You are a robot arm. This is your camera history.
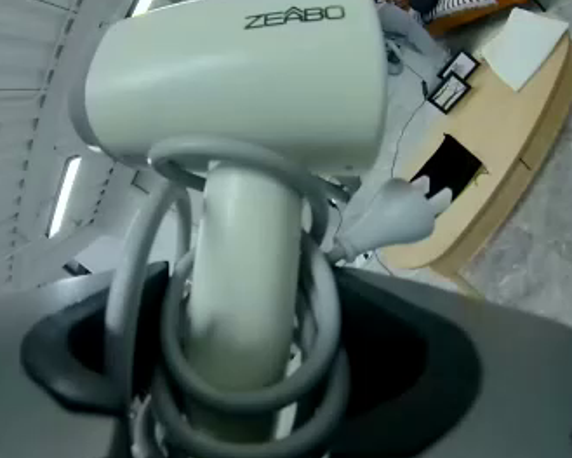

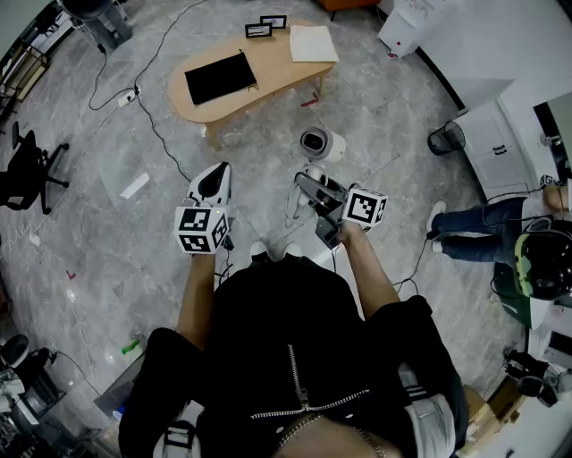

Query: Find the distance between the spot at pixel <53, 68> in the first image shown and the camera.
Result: Around 1.32 metres.
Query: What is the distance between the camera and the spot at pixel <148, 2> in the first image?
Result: The spot at pixel <148, 2> in the first image sits about 1.38 metres away.
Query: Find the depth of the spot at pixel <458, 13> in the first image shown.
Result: I'd say 1.25 metres.
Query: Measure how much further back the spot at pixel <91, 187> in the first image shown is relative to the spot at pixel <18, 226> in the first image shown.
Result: About 1.20 metres further away.
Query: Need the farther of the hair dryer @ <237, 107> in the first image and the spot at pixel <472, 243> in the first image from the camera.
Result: The more distant is the spot at pixel <472, 243> in the first image.
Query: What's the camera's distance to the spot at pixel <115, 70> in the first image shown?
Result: Approximately 0.07 metres.
